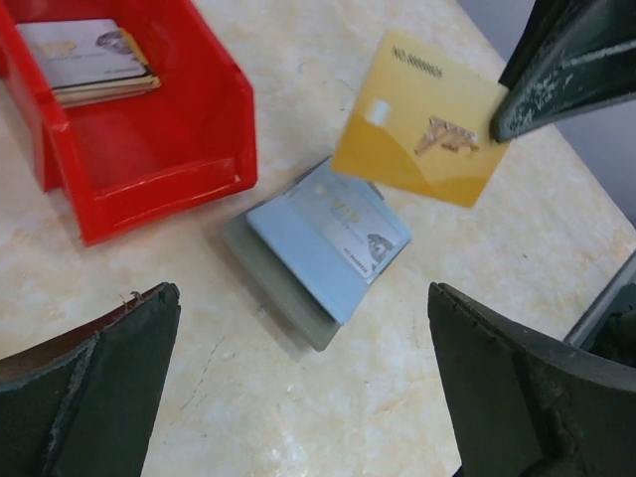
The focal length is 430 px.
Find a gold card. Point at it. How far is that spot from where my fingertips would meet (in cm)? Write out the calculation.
Where the fingertips would meet: pixel (302, 294), depth ≈ 14.9 cm
Gold card: pixel (416, 146), depth ≈ 17.0 cm
Forward = object depth - fingertip depth = 17.0 - 14.9 = 2.1 cm
Right of the fingertips ≈ 4.5 cm
Down from the fingertips ≈ -5.6 cm
Total distance = √(forward² + right² + down²) = √(2.1² + 4.5² + (-5.6)²) = 7.5 cm
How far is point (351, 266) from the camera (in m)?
0.326
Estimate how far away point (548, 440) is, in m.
0.075
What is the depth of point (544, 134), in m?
0.614
